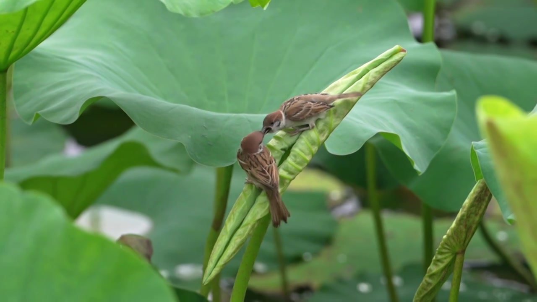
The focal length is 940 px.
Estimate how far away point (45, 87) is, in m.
1.605
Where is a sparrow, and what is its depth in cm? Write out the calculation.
Position in the image: (302, 112)
Opposite edges: (263, 127), (358, 92)
Size in pixels = √((358 - 263)² + (127 - 92)²) = 101 px
Real size ≈ 13.5 cm
Distance = focal length · real size / size in pixels = 940 · 13.5 / 101 = 125.6 cm
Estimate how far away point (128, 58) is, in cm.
182.7
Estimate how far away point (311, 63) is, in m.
1.851
